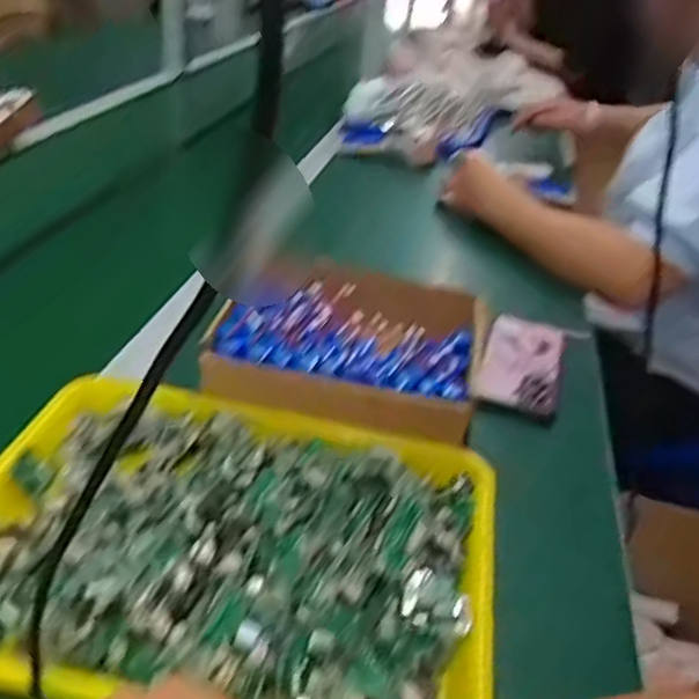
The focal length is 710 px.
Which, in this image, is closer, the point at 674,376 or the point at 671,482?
the point at 674,376

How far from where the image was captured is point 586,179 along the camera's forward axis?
4.055 feet

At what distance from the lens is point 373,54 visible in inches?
48.90

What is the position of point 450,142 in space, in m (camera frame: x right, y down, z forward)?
(0.172, -0.352, 1.208)

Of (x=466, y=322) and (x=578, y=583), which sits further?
(x=578, y=583)

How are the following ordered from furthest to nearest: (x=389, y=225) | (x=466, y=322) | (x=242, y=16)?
1. (x=242, y=16)
2. (x=389, y=225)
3. (x=466, y=322)

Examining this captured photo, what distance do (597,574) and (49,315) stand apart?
1.957 ft

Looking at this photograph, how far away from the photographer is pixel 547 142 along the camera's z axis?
1.226 m

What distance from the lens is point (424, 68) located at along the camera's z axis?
145.3 cm

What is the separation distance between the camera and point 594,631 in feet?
2.558

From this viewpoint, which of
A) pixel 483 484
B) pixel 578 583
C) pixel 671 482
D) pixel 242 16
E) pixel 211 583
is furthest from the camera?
pixel 242 16

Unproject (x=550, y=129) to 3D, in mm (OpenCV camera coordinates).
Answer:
(345, -379, 1219)

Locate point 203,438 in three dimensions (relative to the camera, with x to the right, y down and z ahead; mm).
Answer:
(-108, 65, 523)

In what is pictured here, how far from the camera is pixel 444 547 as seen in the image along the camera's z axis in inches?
17.73

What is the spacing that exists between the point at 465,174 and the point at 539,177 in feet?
0.608

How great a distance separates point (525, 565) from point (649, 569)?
320 mm

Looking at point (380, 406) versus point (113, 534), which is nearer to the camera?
point (113, 534)

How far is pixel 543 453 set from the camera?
69.9 centimetres

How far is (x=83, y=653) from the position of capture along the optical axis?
0.376 m

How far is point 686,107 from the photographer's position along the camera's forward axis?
119.0 cm

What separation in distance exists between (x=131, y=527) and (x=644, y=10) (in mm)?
1586

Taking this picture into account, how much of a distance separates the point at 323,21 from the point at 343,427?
1456 millimetres

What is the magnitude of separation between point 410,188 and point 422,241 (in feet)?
0.361
